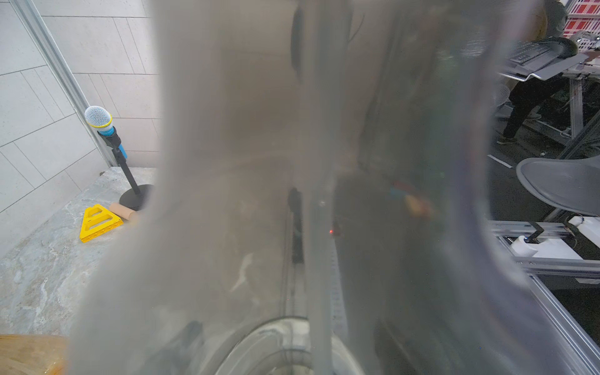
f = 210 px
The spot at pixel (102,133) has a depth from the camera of 53 centimeters.
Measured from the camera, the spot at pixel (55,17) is 57 centimeters away.
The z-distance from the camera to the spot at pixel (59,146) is 63 centimeters.
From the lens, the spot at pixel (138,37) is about 58 centimeters away.
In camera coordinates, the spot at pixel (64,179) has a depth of 65 centimeters.
